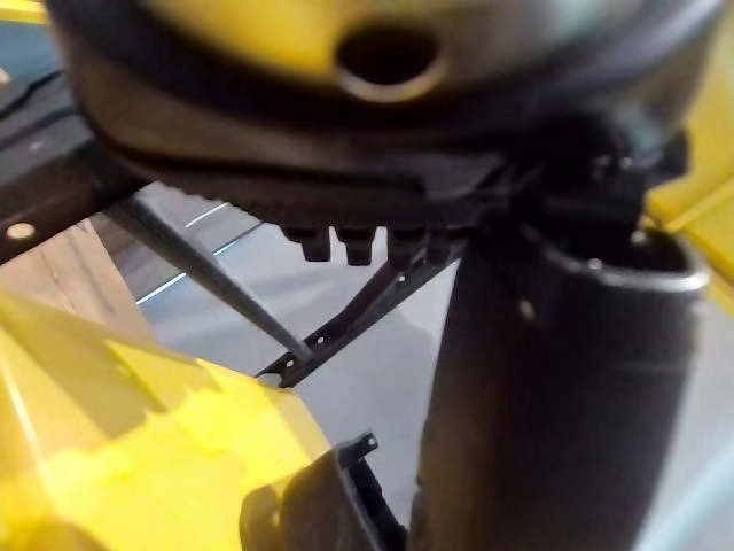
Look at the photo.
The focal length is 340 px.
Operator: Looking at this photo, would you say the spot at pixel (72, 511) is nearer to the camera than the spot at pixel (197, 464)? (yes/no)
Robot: yes
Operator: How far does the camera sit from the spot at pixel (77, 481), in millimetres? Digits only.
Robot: 86
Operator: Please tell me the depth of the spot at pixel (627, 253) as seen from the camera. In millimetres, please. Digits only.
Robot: 48
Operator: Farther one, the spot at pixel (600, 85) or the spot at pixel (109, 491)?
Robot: spot at pixel (109, 491)
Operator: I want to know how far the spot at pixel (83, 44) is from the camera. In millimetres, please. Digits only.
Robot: 36
